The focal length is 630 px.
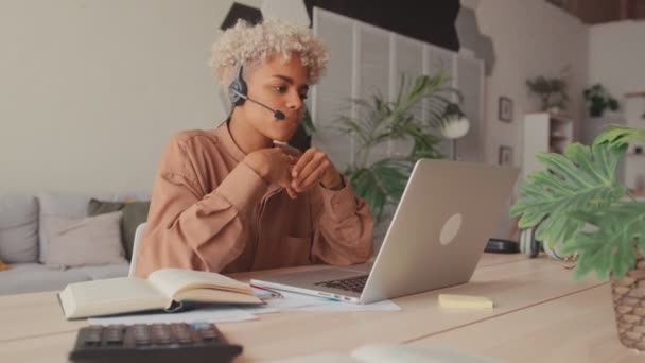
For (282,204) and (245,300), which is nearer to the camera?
(245,300)

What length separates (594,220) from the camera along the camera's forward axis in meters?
0.71

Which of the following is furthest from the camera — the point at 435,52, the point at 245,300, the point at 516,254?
the point at 435,52

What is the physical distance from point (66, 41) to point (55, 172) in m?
0.74

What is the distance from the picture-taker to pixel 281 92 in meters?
1.71

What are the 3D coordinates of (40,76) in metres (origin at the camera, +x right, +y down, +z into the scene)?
(-1.55, -0.58, 3.48)

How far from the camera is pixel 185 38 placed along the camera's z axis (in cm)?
405

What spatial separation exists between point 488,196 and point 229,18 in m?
3.29

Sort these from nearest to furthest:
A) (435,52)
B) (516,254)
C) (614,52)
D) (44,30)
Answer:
1. (516,254)
2. (44,30)
3. (435,52)
4. (614,52)

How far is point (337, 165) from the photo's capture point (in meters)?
4.90

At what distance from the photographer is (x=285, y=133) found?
1.71m

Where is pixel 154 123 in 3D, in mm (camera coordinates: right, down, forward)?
(-1050, -361, 3936)

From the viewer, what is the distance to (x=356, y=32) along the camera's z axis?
5.09 m

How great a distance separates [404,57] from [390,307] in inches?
186

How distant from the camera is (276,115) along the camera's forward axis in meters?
1.68

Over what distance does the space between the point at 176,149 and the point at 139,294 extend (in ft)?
2.20

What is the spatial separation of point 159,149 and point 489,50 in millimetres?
4022

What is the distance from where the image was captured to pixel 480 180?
121 centimetres

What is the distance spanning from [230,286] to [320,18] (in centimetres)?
400

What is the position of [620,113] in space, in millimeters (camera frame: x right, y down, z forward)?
(4001, -920, 8477)

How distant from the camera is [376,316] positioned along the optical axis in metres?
1.02

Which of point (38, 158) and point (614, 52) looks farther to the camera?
point (614, 52)

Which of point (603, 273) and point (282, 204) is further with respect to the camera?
point (282, 204)
